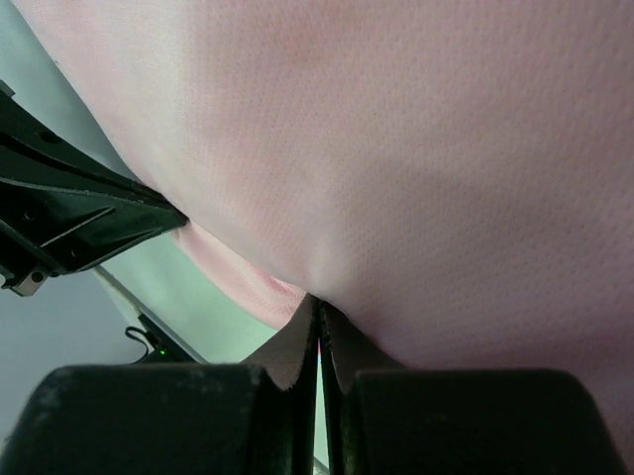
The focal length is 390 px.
pixel (212, 337) depth estimate: 14.6 inches
depth at pixel (314, 366): 3.2 inches
3D distance between pixel (346, 141) and pixel (223, 310): 8.6 inches
pixel (223, 310)/pixel (346, 141) closer to camera: Pixel (346, 141)
pixel (279, 222) distance from viewpoint: 5.2 inches
